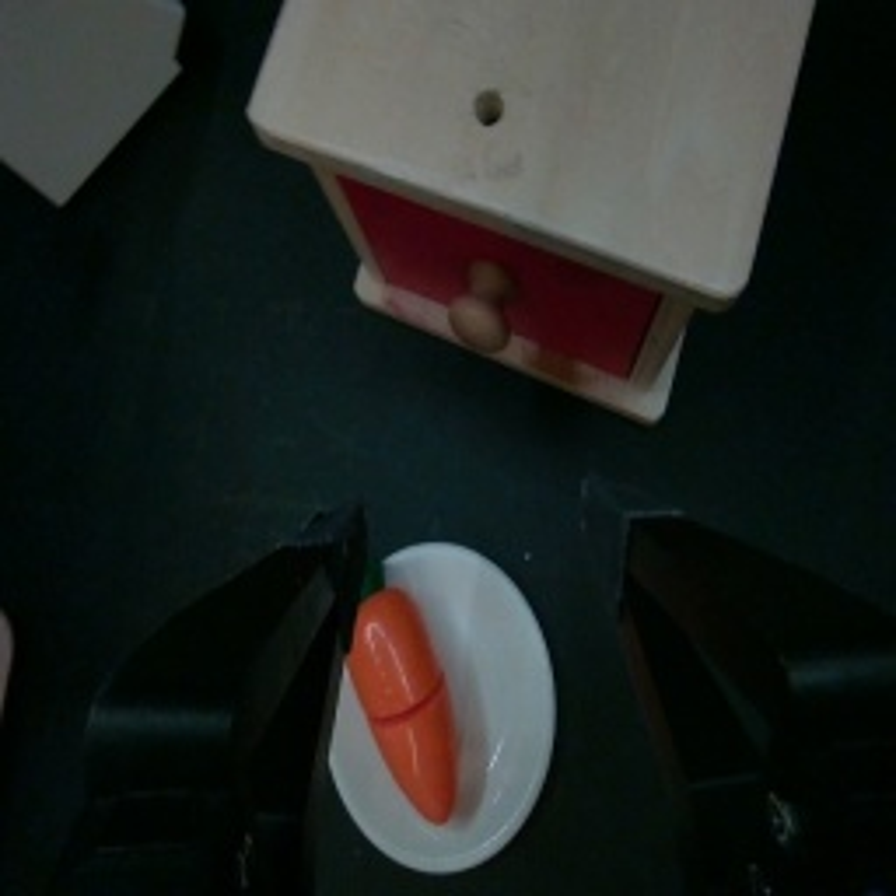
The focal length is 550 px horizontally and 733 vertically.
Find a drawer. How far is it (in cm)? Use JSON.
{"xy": [540, 124], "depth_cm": 15.6}
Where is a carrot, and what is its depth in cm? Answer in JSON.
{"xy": [439, 705], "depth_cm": 22.2}
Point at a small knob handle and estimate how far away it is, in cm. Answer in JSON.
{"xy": [477, 320], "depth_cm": 20.1}
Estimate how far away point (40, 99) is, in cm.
28.8
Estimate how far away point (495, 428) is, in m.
0.259
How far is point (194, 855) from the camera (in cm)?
6.6
